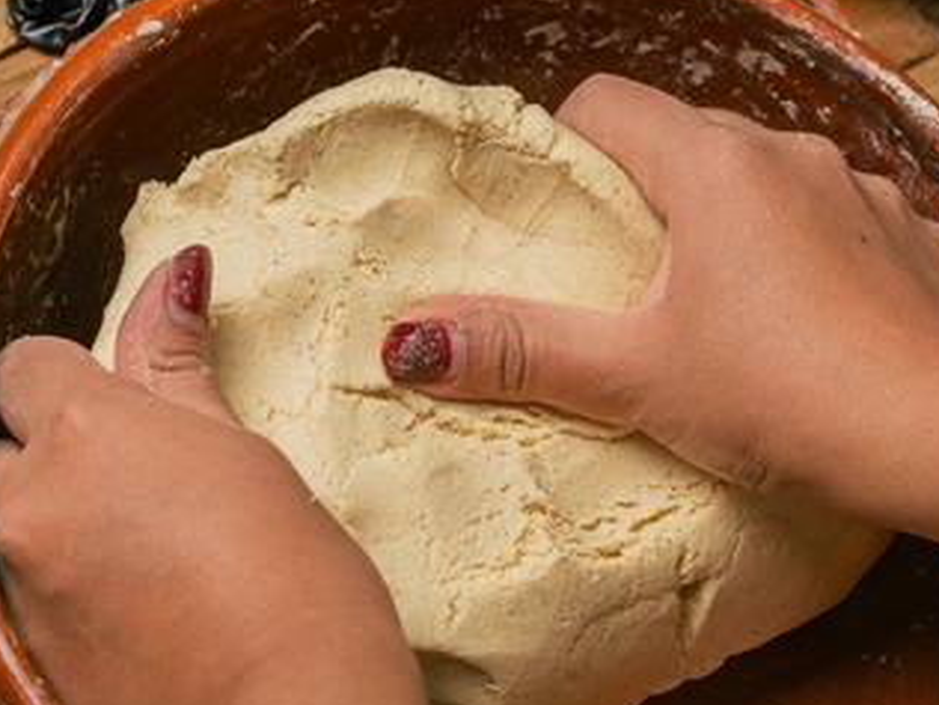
<question>I want to know how far the dough in bowl is from the camera. Write numbers in words.</question>
<answer>Six hundred eighty-four millimetres</answer>
